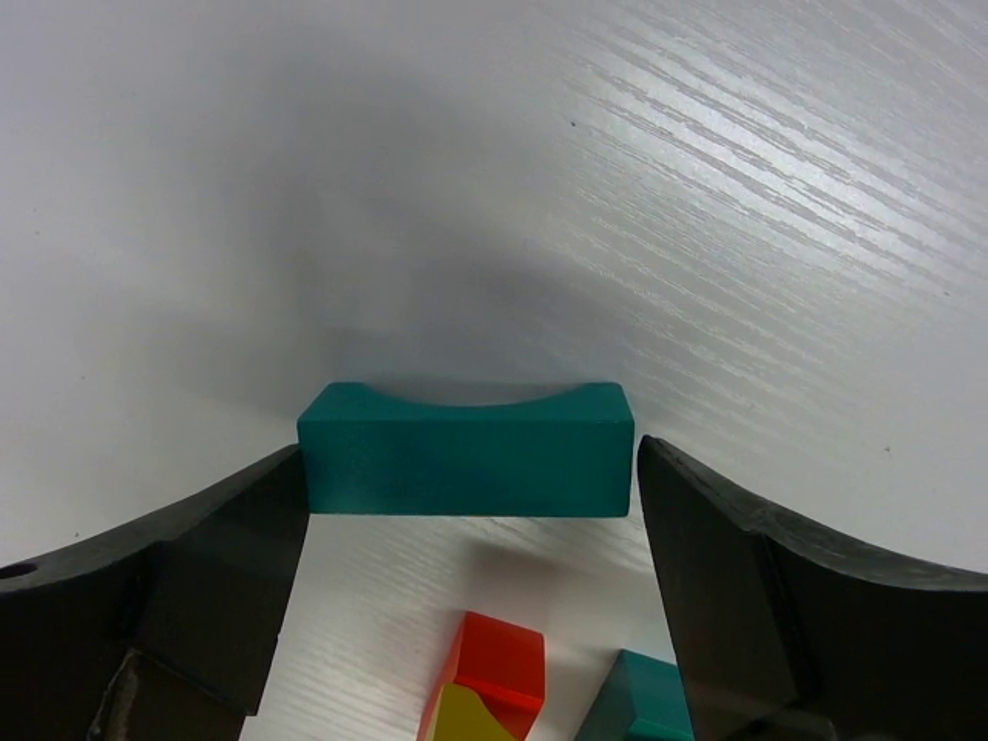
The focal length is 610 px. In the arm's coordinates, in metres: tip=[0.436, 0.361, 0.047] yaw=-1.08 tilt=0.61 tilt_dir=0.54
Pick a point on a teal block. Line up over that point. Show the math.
Teal block: at (550, 456)
Going straight down, the gripper lands at: (475, 453)
Error right in the picture ~ 0.018 m
Error up in the picture ~ 0.005 m
Picture right, in the arm's axes = (cos(yaw), sin(yaw)) = (cos(-1.08), sin(-1.08)) = (0.471, -0.882)
Picture up, in the arm's axes = (-sin(yaw), cos(yaw)) = (0.882, 0.471)
Move = error right * picture right + error up * picture up = 0.018 * (0.471, -0.882) + 0.005 * (0.882, 0.471) = (0.013, -0.014) m
New position = tip + move = (0.436, 0.361) + (0.013, -0.014) = (0.449, 0.347) m
Distance to move = sqrt(0.013**2 + (-0.014)**2) = 0.019 m
Lined up to begin with (within 0.02 m)? 0.019 < 0.02, so yes
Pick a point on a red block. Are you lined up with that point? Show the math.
Red block: at (496, 659)
Going straight down, the gripper lands at: (475, 453)
Error right in the picture ~ 0.005 m
Error up in the picture ~ -0.061 m
Picture right, in the arm's axes = (cos(yaw), sin(yaw)) = (cos(-1.08), sin(-1.08)) = (0.471, -0.882)
Picture up, in the arm's axes = (-sin(yaw), cos(yaw)) = (0.882, 0.471)
Move = error right * picture right + error up * picture up = 0.005 * (0.471, -0.882) + (-0.061) * (0.882, 0.471) = (-0.051, -0.033) m
New position = tip + move = (0.436, 0.361) + (-0.051, -0.033) = (0.385, 0.328) m
Distance to move = sqrt((-0.051)**2 + (-0.033)**2) = 0.061 m
Lined up (within 0.02 m)? 0.061 >= 0.02, so no
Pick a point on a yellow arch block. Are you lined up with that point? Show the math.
Yellow arch block: at (468, 710)
Going straight down, the gripper lands at: (475, 453)
Error right in the picture ~ -0.002 m
Error up in the picture ~ -0.063 m
Picture right, in the arm's axes = (cos(yaw), sin(yaw)) = (cos(-1.08), sin(-1.08)) = (0.471, -0.882)
Picture up, in the arm's axes = (-sin(yaw), cos(yaw)) = (0.882, 0.471)
Move = error right * picture right + error up * picture up = -0.002 * (0.471, -0.882) + (-0.063) * (0.882, 0.471) = (-0.057, -0.028) m
New position = tip + move = (0.436, 0.361) + (-0.057, -0.028) = (0.379, 0.333) m
Distance to move = sqrt((-0.057)**2 + (-0.028)**2) = 0.064 m
Lined up (within 0.02 m)? 0.064 >= 0.02, so no
